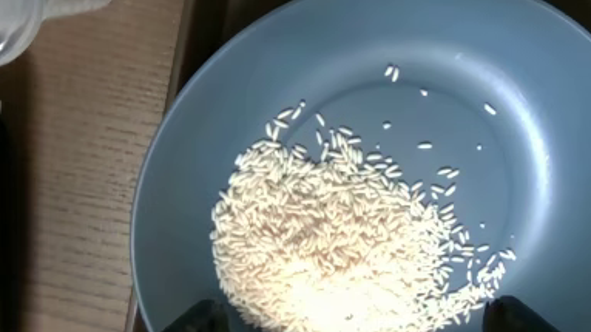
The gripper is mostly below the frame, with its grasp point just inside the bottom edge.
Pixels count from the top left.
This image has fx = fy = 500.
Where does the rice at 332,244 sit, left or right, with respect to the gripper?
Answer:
left
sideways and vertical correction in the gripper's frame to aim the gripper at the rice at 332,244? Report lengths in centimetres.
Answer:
1.1 left and 6.7 down
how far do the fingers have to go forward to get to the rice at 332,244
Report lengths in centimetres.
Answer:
11.2
